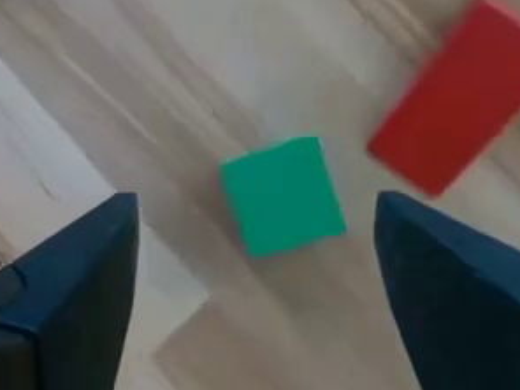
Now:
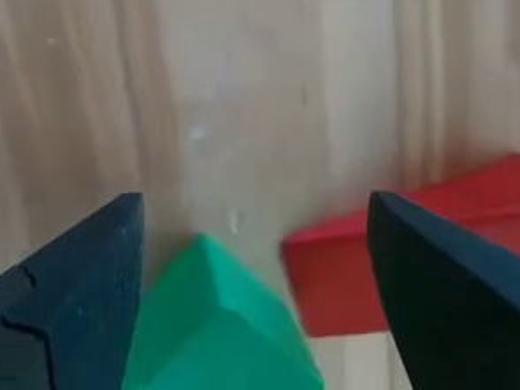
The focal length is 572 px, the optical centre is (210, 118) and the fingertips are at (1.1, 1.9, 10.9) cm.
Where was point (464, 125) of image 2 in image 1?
[424, 3]
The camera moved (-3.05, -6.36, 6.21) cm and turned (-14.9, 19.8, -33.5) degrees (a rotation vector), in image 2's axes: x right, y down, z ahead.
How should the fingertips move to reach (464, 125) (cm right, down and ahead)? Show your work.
In image 1: (424, 3)
Lens distortion: small
Without the rotation = (424, 3) rotated by (14.9, -19.8, 33.5) degrees = (302, -56)
Shift in y = -56 - 125 = -181 px
Pixels from centre = -56 - 118 = -174 px
Depth = (focal length × move down - pixels from centre × move ahead) / shift = (572 × (-6.36) - (-174) × 6.21) / (-181) = (-3637.92 - (-1080.54)) / (-181) = -2557.38 / (-181) = 14.1 cm
Right of the camera = (x - centre x) × depth / focal length = (464 - 210) × 14.1 / 572 = 6.3 cm
Down from the camera = (y - centre y) × depth / focal length = (125 - 118) × 14.1 / 572 = 0.2 cm
From the fingertips = (right, down, depth) - fingertips = (6.3, 0.2, 14.1) - (1.1, 1.9, 10.9) = (5.2, -1.7, 3.2) cm
If I closed now, would that point be between the fingertips? no
